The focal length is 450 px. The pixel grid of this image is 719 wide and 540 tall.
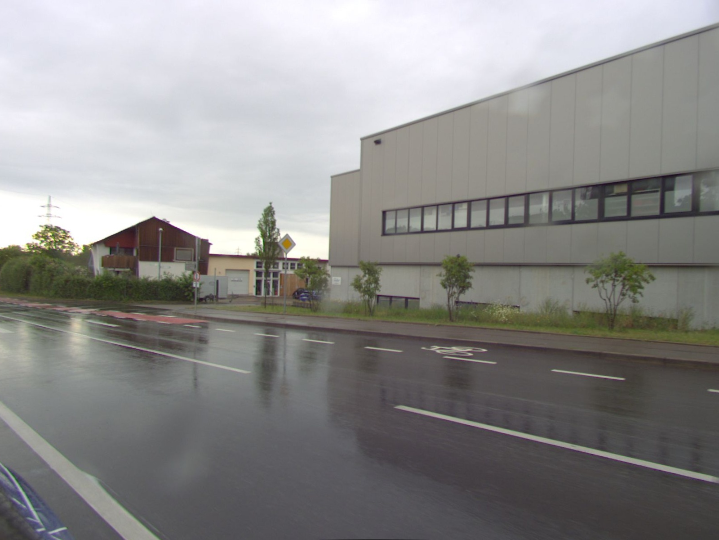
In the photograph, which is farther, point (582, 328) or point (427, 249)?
point (427, 249)

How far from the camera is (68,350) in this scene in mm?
9335

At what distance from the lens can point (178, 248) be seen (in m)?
50.5

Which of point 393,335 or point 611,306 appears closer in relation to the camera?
point 393,335

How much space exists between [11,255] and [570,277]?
6152cm

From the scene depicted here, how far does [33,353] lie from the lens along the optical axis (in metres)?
8.89

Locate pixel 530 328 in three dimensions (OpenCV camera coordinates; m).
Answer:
(4.54, 1.50, 11.73)

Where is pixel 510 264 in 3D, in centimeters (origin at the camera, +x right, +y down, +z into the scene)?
(653, -23, 1907)

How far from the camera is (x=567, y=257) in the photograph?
676 inches

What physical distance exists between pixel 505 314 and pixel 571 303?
14.4 feet

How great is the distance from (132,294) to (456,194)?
3014 centimetres

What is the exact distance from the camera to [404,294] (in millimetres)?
24179

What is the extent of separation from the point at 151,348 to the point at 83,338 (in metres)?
40.7

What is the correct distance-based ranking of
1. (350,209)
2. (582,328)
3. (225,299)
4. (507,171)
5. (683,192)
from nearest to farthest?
1. (582,328)
2. (683,192)
3. (507,171)
4. (350,209)
5. (225,299)

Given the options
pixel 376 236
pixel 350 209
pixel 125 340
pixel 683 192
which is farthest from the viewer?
pixel 350 209

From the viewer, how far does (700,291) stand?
13.9m

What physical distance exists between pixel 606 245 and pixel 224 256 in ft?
147

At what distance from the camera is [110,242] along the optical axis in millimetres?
54023

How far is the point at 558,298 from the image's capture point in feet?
57.8

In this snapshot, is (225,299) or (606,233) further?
(225,299)

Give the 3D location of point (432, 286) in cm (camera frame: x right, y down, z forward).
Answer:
(375, 80, 2267)

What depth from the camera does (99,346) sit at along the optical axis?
10.0m

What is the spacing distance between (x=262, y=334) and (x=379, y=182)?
1542 centimetres
